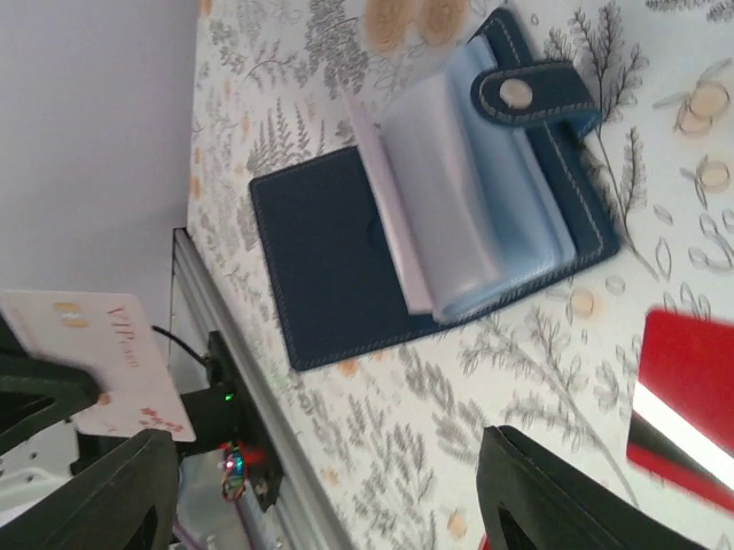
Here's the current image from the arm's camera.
[request] Would nudging the pale VIP card at pixel 86,329 a little to the right in the camera's view make the gap between the pale VIP card at pixel 86,329 and the gripper smaller or larger?
[reply] smaller
[request] Would the NumPy slice img[:, :img.shape[1] // 2] include the pale VIP card at pixel 86,329?
[reply] yes
